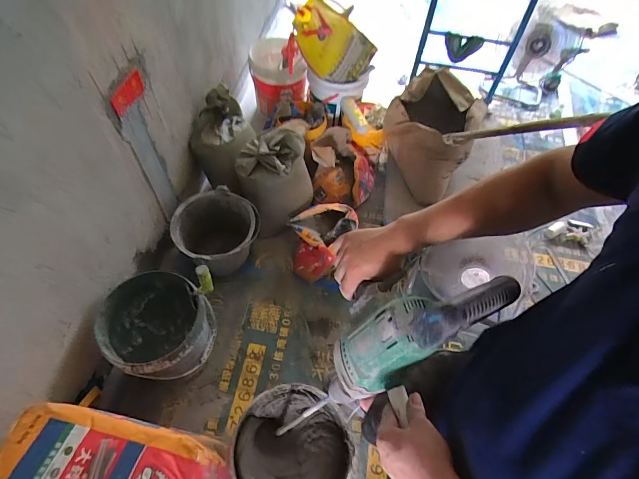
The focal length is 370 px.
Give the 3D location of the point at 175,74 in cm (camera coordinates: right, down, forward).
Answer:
(-52.5, -60.1, 133.5)

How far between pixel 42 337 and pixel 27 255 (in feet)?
0.770

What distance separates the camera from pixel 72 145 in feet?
2.931

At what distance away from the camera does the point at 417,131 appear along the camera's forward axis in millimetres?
1486

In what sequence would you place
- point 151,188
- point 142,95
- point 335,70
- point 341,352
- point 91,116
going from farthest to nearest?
1. point 335,70
2. point 151,188
3. point 142,95
4. point 91,116
5. point 341,352

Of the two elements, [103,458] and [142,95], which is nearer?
[103,458]

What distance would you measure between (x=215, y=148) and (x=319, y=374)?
3.353ft

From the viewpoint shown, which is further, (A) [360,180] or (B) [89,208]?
(A) [360,180]

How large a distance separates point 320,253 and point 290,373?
1.523ft

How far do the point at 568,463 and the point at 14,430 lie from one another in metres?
0.969

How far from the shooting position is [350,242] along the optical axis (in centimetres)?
57.1

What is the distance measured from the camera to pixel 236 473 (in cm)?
88.6

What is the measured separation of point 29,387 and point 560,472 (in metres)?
1.110

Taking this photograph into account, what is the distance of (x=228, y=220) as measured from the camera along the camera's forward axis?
1492 millimetres

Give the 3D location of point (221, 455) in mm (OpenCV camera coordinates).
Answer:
(-299, 658, 1117)

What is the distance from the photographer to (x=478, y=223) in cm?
51.0

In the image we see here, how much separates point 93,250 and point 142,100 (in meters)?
0.494

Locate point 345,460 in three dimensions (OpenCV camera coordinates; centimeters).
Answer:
(6.8, 57.4, 95.2)

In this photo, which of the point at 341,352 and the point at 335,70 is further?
the point at 335,70

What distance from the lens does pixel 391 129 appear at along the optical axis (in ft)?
5.210

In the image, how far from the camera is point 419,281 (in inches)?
59.99

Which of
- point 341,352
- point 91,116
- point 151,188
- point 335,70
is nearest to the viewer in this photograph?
point 341,352

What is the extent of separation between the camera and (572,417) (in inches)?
10.65
